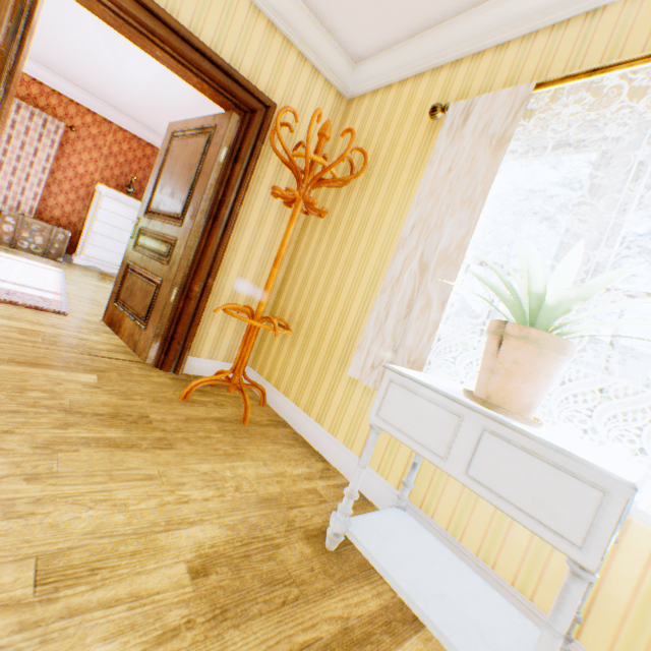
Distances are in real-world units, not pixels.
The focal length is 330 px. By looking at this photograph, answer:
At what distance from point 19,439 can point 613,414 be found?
74.2 meters

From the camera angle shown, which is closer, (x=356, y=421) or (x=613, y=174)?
(x=613, y=174)

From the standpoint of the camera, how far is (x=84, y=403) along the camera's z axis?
1.87 meters

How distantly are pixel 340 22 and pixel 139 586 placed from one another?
12.2 feet

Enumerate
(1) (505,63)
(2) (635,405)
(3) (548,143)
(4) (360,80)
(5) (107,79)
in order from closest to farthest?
(3) (548,143) → (1) (505,63) → (4) (360,80) → (5) (107,79) → (2) (635,405)

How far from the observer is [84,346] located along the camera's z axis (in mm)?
2688

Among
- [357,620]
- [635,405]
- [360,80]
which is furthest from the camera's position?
[635,405]

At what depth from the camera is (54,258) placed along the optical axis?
623 centimetres

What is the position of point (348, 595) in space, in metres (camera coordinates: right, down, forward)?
(0.09, 1.03, 1.25)

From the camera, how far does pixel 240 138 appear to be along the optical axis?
8.82 ft

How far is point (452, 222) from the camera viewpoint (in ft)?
6.15

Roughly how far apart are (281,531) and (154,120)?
7530 mm

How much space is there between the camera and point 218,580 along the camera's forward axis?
1.11 meters

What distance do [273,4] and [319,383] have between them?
296 cm

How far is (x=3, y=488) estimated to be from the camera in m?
1.15

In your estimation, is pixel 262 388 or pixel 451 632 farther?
pixel 262 388

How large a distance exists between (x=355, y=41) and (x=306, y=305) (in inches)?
89.9

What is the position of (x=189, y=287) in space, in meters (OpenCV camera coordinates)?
(-1.15, -0.32, 2.75)

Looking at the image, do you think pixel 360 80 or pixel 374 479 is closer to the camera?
pixel 374 479

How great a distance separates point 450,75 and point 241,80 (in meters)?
1.55

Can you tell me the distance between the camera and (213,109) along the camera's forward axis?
4.93 metres

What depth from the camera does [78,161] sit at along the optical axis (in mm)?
6375

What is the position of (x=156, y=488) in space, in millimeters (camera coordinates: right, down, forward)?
(-739, 712, 1420)
